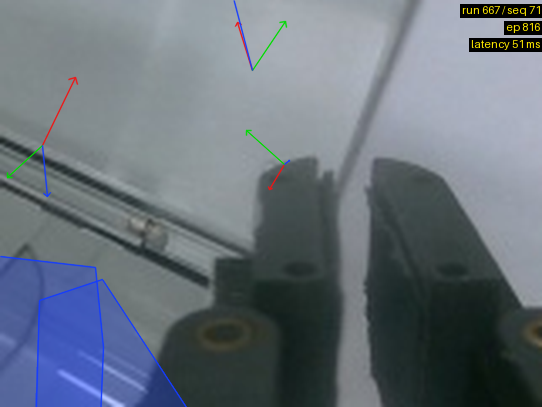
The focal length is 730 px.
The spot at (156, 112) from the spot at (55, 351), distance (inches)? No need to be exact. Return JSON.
{"result_in": 3}

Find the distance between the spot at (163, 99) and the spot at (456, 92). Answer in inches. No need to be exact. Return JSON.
{"result_in": 4}

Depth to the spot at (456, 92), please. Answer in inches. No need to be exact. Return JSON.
{"result_in": 9}

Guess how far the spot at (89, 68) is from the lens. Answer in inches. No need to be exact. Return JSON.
{"result_in": 9}

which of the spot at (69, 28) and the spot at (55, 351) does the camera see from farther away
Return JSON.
{"result": "spot at (69, 28)"}

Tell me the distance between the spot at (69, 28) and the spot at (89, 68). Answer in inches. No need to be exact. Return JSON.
{"result_in": 1}

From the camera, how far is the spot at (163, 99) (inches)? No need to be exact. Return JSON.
{"result_in": 9}

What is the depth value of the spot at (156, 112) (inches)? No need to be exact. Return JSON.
{"result_in": 9}

